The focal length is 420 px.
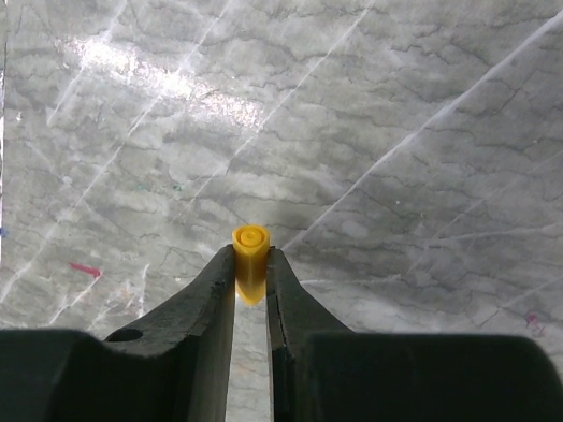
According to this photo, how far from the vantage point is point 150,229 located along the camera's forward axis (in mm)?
182

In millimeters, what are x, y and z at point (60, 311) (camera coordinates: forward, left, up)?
(216, 116, -53)

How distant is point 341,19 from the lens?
13.2 centimetres

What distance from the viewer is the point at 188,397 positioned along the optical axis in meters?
0.061

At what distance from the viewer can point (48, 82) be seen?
0.161 metres

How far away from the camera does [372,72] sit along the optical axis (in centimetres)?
13.7

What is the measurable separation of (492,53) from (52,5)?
0.492 ft

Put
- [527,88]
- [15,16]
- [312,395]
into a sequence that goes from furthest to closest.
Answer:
[15,16], [527,88], [312,395]

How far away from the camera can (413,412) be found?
1.24 inches

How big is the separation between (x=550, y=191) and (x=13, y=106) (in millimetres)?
205

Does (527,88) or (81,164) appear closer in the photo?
(527,88)

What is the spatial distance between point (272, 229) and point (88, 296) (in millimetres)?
106

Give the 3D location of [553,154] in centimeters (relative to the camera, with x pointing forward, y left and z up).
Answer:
(13.7, -8.7, 1.8)

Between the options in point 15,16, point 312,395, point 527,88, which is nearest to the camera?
point 312,395

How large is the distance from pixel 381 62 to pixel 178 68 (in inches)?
2.76

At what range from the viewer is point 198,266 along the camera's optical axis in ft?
0.606

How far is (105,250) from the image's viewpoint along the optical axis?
0.630 feet

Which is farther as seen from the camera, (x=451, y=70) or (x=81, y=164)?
(x=81, y=164)

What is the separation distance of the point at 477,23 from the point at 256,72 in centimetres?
7.0

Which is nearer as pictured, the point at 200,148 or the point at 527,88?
the point at 527,88

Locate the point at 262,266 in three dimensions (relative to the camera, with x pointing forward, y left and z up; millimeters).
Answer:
(146, 7, -19)

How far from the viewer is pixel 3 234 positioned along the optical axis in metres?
0.201

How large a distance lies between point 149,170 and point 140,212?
2.1cm
